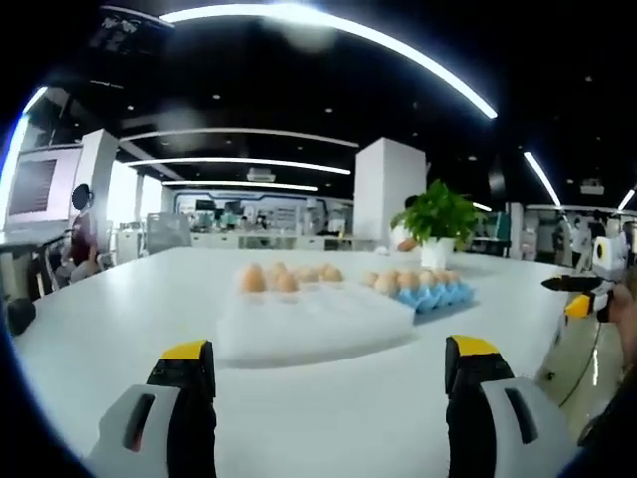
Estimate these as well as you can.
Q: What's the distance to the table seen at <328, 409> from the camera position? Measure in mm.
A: Estimated at 126 mm.
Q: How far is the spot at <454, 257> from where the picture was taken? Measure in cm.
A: Its depth is about 119.1 cm.
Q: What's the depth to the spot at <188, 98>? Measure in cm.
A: 199.0 cm from the camera.
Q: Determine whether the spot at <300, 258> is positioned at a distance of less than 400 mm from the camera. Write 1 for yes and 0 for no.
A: 0
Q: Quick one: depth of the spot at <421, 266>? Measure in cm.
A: 82.9 cm or so.
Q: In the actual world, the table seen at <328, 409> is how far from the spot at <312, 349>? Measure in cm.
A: Estimated: 9.1 cm.
